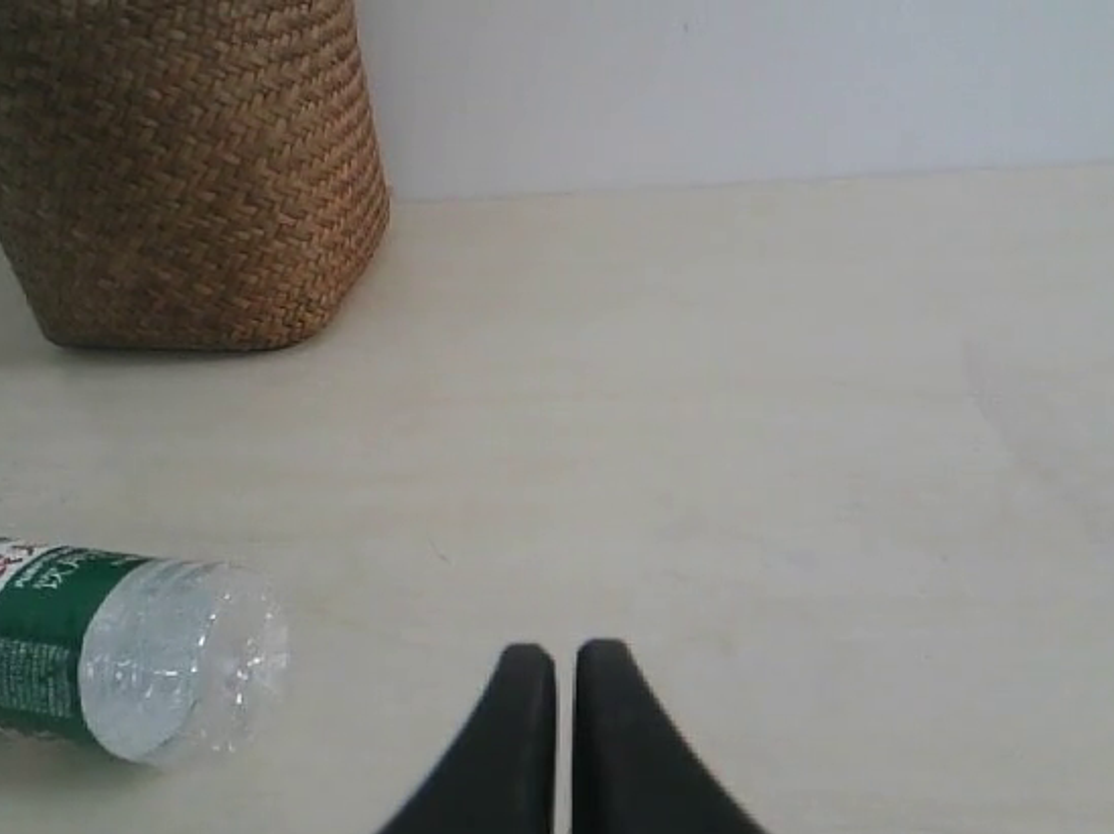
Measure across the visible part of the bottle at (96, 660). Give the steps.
True size ~ 5.7 cm
Edges: (87, 742), (110, 553)
Size in pixels = sqrt((110 - 87)**2 + (742 - 553)**2) = 190 px
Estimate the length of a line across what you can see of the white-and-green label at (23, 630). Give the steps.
True size ~ 5.6 cm
Edges: (11, 729), (35, 544)
Size in pixels = sqrt((35 - 11)**2 + (729 - 544)**2) = 187 px
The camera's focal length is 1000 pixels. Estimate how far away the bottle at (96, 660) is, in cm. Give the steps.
Depth = focal length * true size / size in pixels = 1000 * 5.7 / 190 = 30.0 cm
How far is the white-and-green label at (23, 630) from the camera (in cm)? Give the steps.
Depth = focal length * true size / size in pixels = 1000 * 5.6 / 187 = 29.9 cm
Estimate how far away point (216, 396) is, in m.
0.504
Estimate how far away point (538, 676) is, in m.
0.105
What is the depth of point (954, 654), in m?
0.325
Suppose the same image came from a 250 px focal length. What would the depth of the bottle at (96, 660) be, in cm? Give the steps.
Depth = focal length * true size / size in pixels = 250 * 5.7 / 190 = 7.5 cm
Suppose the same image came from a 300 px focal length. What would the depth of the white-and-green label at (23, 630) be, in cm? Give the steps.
Depth = focal length * true size / size in pixels = 300 * 5.6 / 187 = 9.0 cm
